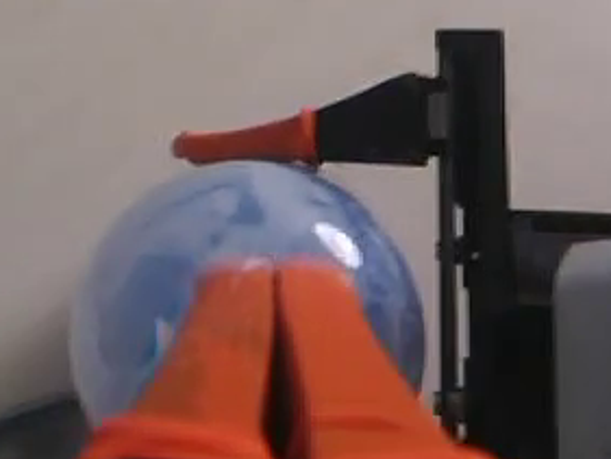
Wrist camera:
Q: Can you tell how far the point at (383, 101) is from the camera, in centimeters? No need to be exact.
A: Approximately 27 centimeters
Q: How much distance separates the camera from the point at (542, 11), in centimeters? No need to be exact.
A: Approximately 49 centimeters
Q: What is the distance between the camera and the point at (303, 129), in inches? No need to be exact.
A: Approximately 11 inches
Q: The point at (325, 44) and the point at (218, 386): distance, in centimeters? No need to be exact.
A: Approximately 39 centimeters
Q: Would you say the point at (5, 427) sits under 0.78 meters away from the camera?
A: Yes
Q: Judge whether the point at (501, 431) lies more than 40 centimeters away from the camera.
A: No
